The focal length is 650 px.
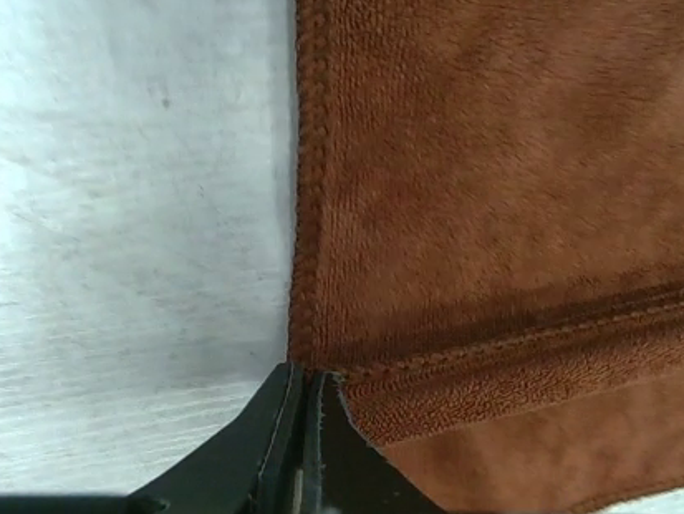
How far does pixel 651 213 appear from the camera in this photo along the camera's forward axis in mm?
181

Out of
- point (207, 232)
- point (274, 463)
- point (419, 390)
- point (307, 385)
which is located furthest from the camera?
point (419, 390)

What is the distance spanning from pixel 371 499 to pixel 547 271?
117 millimetres

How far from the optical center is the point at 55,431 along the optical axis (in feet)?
0.516

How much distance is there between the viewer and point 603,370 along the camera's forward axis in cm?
19.0

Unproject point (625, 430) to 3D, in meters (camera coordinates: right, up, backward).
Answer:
(0.094, -0.058, -0.214)

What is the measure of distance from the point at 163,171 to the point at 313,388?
57mm

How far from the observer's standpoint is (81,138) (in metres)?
0.133

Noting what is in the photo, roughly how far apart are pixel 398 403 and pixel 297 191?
0.206 ft

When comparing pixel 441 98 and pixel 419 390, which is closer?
pixel 441 98

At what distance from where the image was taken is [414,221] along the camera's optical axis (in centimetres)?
15.8

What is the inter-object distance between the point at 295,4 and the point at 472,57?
41mm

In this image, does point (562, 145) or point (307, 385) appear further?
point (562, 145)

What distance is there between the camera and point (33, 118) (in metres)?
0.129

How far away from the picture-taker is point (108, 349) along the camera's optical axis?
6.01 inches

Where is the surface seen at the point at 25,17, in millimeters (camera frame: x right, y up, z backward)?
(-58, 44, -122)

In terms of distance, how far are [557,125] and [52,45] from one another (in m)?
0.113

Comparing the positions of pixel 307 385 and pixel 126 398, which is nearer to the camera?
pixel 307 385

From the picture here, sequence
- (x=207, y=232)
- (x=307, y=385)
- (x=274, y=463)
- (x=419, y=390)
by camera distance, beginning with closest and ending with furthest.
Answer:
(x=274, y=463) → (x=307, y=385) → (x=207, y=232) → (x=419, y=390)

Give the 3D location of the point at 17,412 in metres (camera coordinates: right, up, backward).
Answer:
(-0.078, -0.037, -0.152)

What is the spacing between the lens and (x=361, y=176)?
0.150 meters

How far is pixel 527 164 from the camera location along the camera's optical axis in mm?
163

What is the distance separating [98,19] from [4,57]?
0.062 feet
